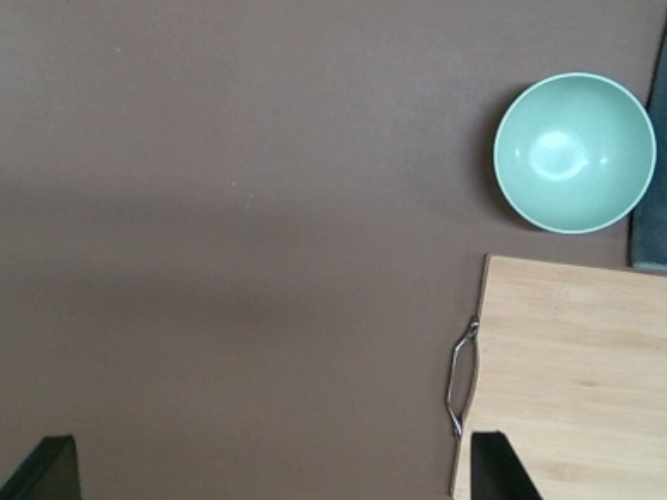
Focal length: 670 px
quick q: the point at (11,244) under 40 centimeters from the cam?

No

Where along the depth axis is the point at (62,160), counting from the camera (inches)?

~24.2 inches

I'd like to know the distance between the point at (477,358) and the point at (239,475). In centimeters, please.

~25.4 centimeters

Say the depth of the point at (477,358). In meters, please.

~0.622 meters

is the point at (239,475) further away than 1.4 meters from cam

No

